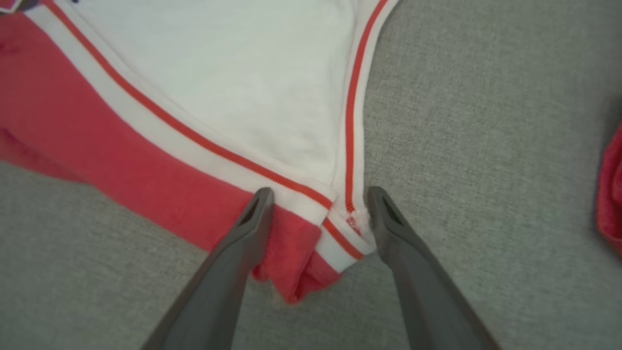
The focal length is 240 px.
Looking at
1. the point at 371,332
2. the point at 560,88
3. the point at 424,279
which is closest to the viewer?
the point at 424,279

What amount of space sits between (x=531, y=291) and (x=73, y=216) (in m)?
0.199

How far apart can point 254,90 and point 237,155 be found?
0.102 feet

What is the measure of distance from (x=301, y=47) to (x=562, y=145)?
13.1cm

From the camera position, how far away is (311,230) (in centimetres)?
9.3

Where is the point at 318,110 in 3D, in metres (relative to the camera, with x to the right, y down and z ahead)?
(0.004, -0.028, 0.105)

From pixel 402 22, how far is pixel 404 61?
2.3 centimetres

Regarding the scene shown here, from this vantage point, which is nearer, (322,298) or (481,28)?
(322,298)

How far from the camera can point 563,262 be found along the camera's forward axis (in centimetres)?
9.6

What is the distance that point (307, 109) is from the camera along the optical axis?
106 mm

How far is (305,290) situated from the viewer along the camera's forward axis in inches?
3.75

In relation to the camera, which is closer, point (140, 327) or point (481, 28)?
point (140, 327)

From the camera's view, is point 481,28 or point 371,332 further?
point 481,28

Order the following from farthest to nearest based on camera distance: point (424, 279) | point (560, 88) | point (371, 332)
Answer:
point (560, 88) → point (371, 332) → point (424, 279)

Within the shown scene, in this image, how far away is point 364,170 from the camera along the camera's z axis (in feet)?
0.342

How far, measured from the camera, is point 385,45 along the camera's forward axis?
0.384 ft

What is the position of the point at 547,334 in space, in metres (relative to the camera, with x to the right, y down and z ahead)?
(0.098, 0.066, 0.092)

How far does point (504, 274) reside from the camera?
3.77 inches

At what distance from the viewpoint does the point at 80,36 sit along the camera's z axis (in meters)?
0.117

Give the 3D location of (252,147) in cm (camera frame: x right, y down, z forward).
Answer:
(-2.5, -1.2, 10.6)

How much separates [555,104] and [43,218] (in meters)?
0.247

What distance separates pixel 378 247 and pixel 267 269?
0.146 feet

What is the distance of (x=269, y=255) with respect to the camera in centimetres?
9.6
